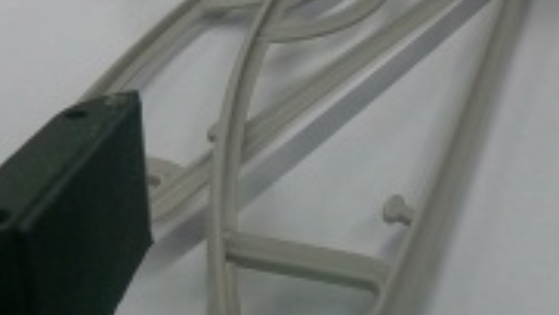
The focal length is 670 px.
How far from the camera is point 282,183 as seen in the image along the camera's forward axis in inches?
9.73

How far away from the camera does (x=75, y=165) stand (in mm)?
80

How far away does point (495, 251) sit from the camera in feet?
0.729

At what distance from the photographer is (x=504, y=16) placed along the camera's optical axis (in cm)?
30.7

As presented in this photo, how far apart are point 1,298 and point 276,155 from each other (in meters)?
0.188

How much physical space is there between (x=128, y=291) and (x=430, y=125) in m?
0.128

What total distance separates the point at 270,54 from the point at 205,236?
0.103m

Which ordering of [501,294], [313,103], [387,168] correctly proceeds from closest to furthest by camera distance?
[501,294] → [387,168] → [313,103]

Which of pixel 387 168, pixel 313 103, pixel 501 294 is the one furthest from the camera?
pixel 313 103

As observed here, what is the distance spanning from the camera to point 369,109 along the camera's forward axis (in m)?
0.272

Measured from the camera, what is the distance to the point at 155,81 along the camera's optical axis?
289 millimetres

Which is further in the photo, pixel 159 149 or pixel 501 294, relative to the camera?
pixel 159 149

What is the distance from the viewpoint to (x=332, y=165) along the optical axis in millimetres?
251

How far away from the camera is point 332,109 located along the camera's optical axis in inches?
10.73

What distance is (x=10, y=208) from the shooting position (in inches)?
2.81

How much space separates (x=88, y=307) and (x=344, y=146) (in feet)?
0.599

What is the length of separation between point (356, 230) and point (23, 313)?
168 millimetres

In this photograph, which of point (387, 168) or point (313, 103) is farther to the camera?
point (313, 103)

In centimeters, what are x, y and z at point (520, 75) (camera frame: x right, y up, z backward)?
(10.5, 3.6, -28.2)

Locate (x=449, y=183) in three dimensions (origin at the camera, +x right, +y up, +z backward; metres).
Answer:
(0.062, -0.009, -0.243)

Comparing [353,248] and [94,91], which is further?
[94,91]

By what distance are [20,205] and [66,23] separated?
27.1 centimetres

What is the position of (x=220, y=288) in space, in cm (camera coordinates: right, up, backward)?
(-1.7, -3.9, -21.0)
